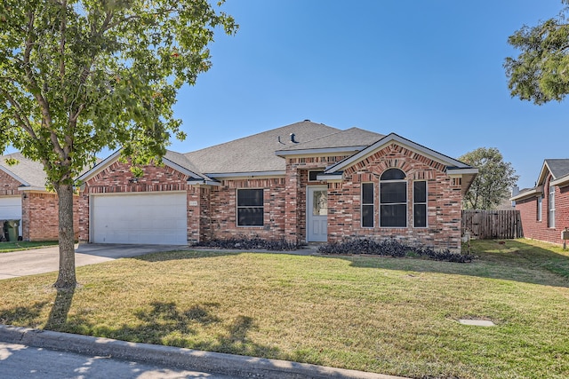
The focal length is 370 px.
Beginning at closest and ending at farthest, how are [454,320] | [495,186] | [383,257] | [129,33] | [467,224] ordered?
[454,320]
[129,33]
[383,257]
[467,224]
[495,186]

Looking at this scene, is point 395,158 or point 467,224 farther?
point 467,224

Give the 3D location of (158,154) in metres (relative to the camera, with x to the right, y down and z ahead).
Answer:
(-2.49, -0.69, 7.43)

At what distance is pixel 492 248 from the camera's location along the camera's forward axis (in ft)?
51.9

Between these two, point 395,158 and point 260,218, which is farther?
point 260,218

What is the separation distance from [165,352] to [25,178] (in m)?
18.3

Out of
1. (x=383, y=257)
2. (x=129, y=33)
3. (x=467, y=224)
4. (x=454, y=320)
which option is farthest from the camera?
(x=467, y=224)

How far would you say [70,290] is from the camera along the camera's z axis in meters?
7.11

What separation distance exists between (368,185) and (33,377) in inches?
424

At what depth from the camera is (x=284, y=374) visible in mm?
3852

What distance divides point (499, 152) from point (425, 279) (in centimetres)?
3287

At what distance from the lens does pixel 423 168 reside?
1220 centimetres

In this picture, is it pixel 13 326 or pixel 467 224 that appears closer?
pixel 13 326

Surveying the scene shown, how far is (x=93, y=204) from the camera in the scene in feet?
54.7

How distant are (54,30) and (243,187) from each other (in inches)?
367

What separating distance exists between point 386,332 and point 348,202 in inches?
332

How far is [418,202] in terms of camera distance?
12.3 meters

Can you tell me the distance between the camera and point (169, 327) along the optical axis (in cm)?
509

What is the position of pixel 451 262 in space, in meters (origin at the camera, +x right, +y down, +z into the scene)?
(4.66, 2.04, 10.48)

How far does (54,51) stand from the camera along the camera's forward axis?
710 centimetres

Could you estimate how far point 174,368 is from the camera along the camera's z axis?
417cm

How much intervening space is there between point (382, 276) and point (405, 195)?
5.05 meters

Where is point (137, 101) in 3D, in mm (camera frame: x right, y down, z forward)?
(-2300, -1376, 5859)
